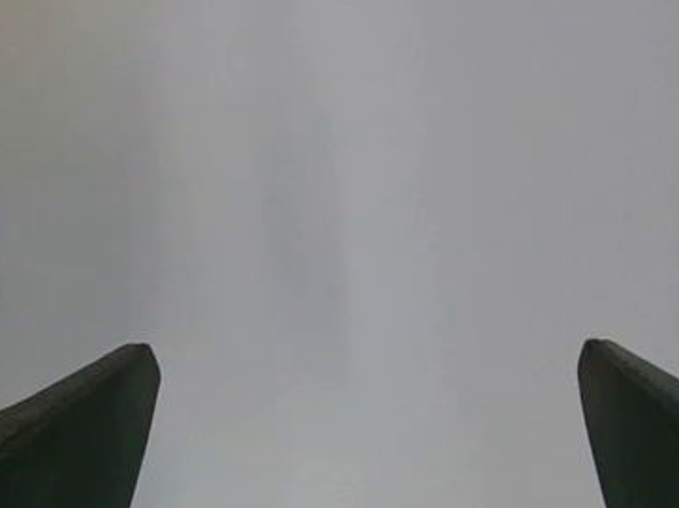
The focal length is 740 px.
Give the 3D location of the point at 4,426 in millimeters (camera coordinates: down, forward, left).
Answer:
(23, 99, 45)

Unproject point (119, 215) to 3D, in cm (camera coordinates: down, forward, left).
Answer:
(-1.6, 30.0, 9.0)

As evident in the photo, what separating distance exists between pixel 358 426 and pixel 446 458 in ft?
0.147

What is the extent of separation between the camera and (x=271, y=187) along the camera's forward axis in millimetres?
314

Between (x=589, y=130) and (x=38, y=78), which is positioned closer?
(x=38, y=78)

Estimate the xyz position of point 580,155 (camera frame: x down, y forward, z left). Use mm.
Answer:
(-48, 347, -116)

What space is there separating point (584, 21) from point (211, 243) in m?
0.208

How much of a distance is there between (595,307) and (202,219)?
0.190m

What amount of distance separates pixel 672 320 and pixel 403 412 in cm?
14.7

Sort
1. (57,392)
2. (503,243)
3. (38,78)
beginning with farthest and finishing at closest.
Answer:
1. (503,243)
2. (38,78)
3. (57,392)

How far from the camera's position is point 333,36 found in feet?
1.057

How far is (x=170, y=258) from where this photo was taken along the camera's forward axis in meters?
0.304

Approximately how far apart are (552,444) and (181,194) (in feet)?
0.675

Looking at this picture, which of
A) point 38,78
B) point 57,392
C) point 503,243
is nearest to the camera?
point 57,392

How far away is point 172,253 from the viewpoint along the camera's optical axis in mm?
304

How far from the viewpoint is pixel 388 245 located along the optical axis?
0.324 m

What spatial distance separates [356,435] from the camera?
1.046 feet

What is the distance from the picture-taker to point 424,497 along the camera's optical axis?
325 mm

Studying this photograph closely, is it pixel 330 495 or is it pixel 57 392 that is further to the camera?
pixel 330 495

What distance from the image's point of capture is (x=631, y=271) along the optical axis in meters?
0.351

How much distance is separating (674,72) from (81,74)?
280 mm

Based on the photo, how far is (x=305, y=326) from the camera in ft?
1.035
